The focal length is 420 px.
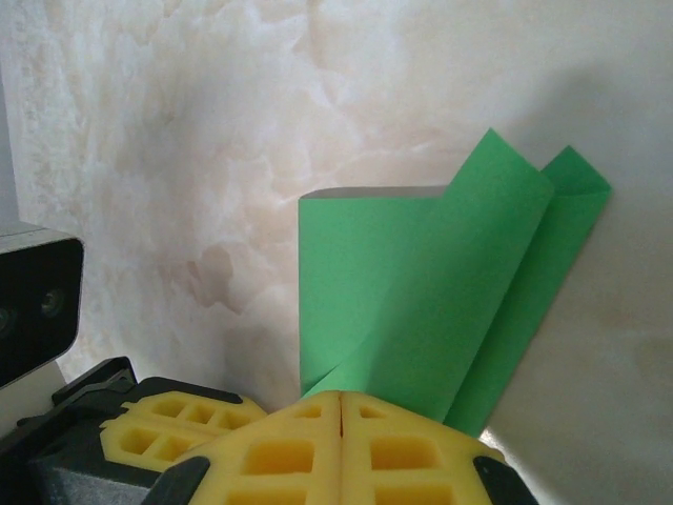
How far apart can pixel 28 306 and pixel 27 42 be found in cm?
38.8

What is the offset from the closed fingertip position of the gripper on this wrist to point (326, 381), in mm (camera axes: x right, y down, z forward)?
(-4, 0, 25)

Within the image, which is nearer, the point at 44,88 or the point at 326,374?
the point at 326,374

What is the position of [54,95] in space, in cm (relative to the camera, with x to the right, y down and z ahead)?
(-23.3, -13.3, 33.7)

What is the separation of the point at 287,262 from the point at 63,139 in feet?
0.975

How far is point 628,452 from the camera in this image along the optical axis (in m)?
0.073

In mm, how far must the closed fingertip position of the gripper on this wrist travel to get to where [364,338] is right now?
22

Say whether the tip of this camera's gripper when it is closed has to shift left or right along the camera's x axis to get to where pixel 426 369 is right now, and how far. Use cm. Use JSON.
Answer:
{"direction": "right", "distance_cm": 1.9}

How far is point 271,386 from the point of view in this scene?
5.97 inches

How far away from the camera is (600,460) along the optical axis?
0.076 meters

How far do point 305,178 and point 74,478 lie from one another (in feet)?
0.342

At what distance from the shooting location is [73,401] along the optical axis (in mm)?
143

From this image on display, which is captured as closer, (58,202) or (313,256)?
(313,256)

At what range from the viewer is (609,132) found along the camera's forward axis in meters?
0.070

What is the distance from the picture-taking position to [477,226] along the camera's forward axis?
3.19 inches

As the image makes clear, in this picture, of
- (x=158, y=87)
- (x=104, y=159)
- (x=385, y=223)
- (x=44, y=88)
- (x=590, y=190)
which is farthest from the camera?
(x=44, y=88)

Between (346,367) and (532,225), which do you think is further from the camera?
(346,367)

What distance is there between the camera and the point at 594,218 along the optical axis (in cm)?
7.1

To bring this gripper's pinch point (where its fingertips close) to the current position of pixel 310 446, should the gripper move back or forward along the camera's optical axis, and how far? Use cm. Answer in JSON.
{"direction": "back", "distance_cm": 2.5}

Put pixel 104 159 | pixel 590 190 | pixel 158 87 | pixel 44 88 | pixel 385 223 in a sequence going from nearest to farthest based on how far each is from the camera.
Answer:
pixel 590 190
pixel 385 223
pixel 158 87
pixel 104 159
pixel 44 88

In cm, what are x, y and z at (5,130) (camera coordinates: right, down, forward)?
(-44.1, -16.8, 54.5)

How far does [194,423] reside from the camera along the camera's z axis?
0.449 ft

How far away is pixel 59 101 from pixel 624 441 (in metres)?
0.402

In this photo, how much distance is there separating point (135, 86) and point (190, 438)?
7.01 inches

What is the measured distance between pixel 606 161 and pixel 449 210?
1.12 inches

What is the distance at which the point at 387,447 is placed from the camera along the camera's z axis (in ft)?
0.234

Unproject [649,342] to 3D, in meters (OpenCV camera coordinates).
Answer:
(0.052, 0.014, 0.069)
